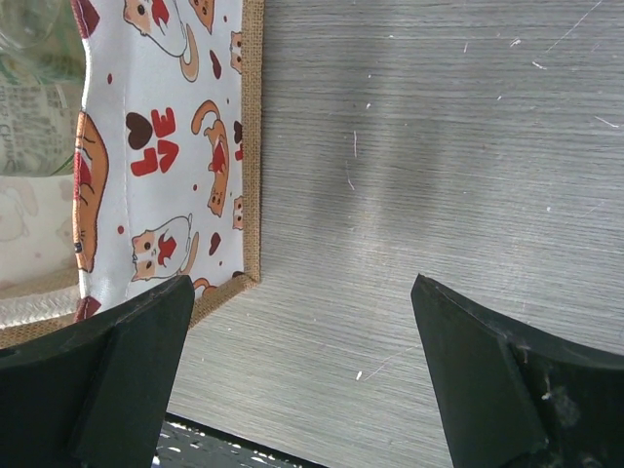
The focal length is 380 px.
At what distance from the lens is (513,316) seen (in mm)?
246

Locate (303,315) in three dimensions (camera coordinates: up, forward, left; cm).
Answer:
(-5.9, 29.4, 0.2)

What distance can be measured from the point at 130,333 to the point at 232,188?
0.166 metres

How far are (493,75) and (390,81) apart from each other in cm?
5.9

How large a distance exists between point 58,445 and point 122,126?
0.382 ft

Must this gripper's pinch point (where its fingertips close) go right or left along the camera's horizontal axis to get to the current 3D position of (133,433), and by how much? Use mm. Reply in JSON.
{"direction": "left", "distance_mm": 43}

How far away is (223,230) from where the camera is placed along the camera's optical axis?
0.808 ft

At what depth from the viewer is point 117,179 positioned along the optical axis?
0.498 ft

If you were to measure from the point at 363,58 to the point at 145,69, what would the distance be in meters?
0.136

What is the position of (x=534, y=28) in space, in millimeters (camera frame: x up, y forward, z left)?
(114, 207, -124)

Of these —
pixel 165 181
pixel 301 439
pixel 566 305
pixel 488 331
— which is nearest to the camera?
pixel 488 331

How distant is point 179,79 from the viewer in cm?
18.1

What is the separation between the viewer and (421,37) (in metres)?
0.224

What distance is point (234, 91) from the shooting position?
0.240 m

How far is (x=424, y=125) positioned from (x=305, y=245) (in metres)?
0.114

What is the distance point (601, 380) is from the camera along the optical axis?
54mm

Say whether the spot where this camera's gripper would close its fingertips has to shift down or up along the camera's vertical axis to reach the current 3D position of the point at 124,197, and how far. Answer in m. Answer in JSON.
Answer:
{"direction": "up", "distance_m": 0.035}

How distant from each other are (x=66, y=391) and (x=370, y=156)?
21.5 cm

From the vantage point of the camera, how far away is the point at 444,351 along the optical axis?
117 mm

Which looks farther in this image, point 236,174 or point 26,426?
point 236,174

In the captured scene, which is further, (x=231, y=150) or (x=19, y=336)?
(x=231, y=150)

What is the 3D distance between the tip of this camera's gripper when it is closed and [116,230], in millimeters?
79

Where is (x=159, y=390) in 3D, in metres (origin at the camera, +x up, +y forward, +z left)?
(-0.047, 0.117, 0.045)

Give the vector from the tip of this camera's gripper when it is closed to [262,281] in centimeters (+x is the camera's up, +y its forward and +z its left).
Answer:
(-1.5, 14.9, 3.2)

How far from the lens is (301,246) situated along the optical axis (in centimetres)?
28.0

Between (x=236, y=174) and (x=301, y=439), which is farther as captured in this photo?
(x=301, y=439)

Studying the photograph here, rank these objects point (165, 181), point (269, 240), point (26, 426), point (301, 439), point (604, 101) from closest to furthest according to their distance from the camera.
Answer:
point (26, 426)
point (165, 181)
point (604, 101)
point (269, 240)
point (301, 439)
